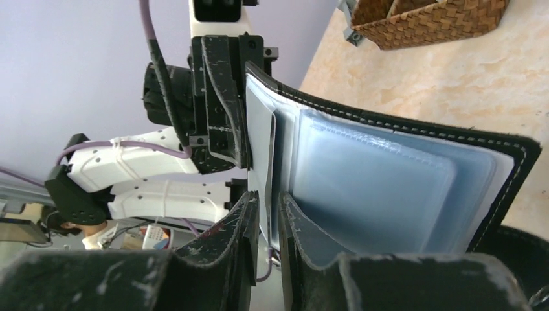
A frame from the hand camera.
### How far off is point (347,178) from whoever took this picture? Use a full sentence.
The depth of point (347,178) is 0.113 m.

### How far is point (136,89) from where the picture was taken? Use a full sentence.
Point (136,89) sits 0.661 m from the camera.

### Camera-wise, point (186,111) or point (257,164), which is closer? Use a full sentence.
Out of point (186,111) and point (257,164), closest to the camera is point (257,164).

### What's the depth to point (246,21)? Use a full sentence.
From the viewpoint of this photo, point (246,21) is 0.256 m away.

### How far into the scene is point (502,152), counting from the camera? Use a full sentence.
From the look of it, point (502,152) is 0.085 m from the camera.

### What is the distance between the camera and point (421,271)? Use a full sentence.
The distance from the camera to point (421,271) comes out to 0.032 m.

